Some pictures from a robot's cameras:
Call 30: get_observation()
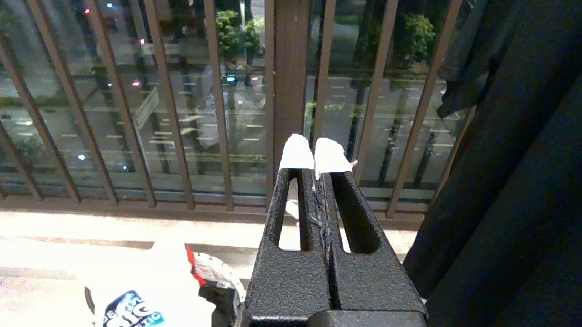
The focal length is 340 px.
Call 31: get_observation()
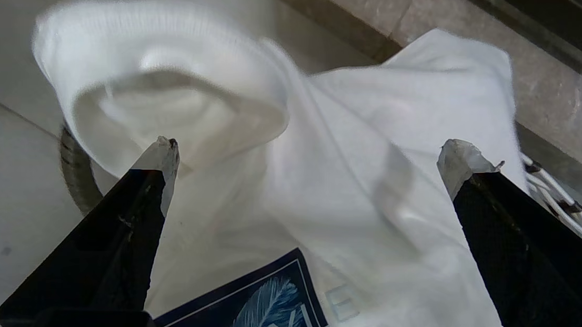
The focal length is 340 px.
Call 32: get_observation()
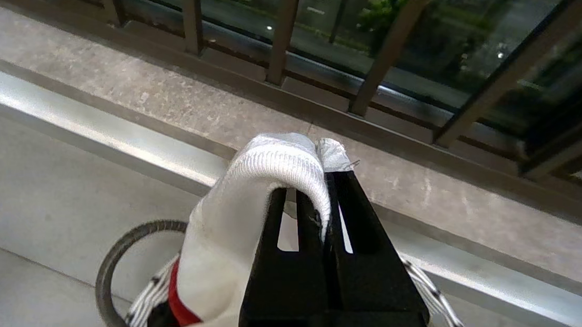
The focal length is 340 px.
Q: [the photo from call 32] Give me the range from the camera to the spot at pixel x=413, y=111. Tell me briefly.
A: Looks like 50.3 cm.
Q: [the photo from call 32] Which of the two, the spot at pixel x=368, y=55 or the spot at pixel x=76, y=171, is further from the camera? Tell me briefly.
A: Farther: the spot at pixel x=76, y=171
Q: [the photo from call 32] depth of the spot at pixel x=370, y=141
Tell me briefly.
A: Somewhere near 52.0 cm.
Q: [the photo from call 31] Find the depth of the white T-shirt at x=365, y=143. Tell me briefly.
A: The depth is 16.3 cm.
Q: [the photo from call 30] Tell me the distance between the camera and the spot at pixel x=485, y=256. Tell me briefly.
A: Estimated at 47.8 cm.
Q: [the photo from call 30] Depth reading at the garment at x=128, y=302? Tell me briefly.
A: I'd say 78.9 cm.
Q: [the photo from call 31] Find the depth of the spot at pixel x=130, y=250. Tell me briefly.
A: I'd estimate 7.9 cm.
